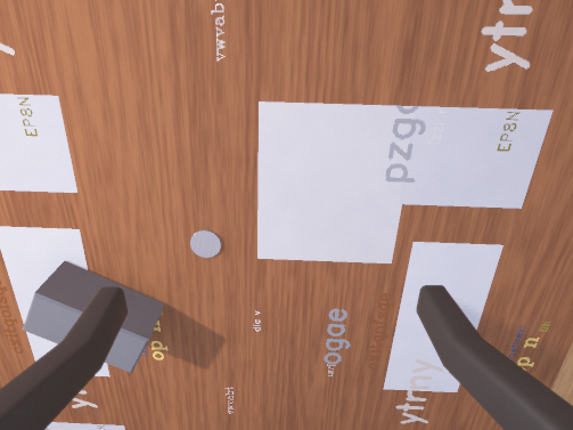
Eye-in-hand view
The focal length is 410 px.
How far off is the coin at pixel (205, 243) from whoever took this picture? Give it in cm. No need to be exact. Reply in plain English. As far as I can tell, the coin at pixel (205, 243) is 26 cm from the camera.
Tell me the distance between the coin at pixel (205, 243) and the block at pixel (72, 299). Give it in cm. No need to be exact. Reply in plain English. The actual distance between the coin at pixel (205, 243) and the block at pixel (72, 299) is close to 9 cm.
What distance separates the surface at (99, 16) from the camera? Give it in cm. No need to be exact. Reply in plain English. The camera is separated from the surface at (99, 16) by 21 cm.
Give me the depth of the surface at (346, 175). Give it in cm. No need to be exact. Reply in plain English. The depth of the surface at (346, 175) is 25 cm.
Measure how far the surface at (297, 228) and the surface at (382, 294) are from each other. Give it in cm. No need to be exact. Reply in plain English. The vector from the surface at (297, 228) to the surface at (382, 294) has a length of 8 cm.
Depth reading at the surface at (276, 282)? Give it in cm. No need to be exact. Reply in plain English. The surface at (276, 282) lies at roughly 28 cm from the camera.
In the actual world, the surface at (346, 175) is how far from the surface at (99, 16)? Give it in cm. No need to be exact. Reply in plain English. From the surface at (346, 175) to the surface at (99, 16) it is 16 cm.
